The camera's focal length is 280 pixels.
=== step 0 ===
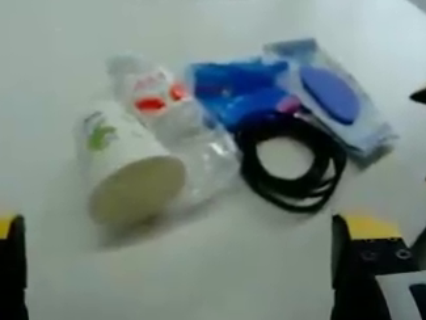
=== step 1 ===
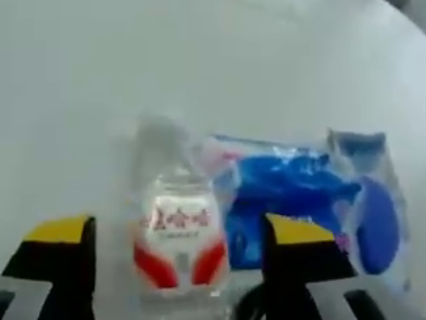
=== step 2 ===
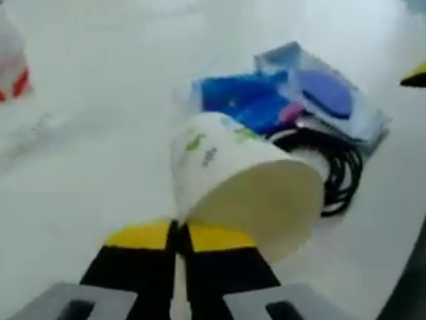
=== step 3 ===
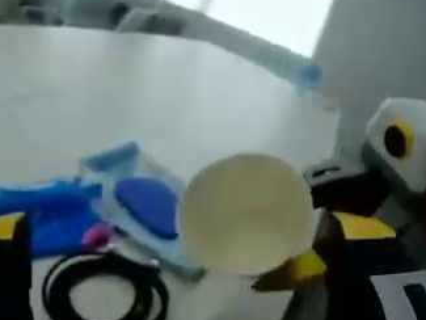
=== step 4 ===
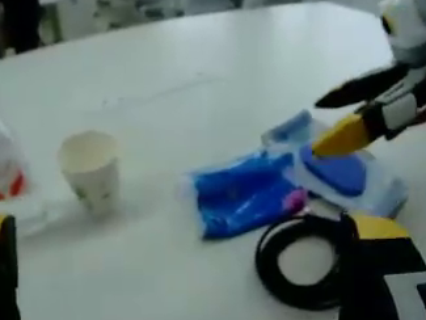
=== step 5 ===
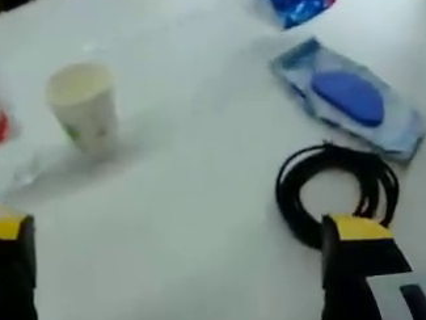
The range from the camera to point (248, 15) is 50 centimetres.
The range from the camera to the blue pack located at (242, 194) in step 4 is 31 centimetres.
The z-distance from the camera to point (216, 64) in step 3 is 134 centimetres.
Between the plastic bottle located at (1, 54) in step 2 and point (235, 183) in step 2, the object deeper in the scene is the plastic bottle located at (1, 54) in step 2.
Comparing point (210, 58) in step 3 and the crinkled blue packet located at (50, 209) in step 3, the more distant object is point (210, 58) in step 3.
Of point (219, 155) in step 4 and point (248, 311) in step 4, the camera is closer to point (248, 311) in step 4.
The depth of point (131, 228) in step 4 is 29 centimetres.
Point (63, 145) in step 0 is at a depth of 23 centimetres.
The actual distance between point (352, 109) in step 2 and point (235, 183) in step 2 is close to 32 centimetres.
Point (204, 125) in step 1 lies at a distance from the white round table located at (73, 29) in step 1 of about 15 centimetres.
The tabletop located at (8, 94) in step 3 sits 42 centimetres from the camera.
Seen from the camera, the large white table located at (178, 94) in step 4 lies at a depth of 53 centimetres.
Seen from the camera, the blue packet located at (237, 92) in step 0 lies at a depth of 30 centimetres.
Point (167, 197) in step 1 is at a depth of 14 centimetres.
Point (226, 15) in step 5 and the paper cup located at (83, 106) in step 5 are 40 centimetres apart.
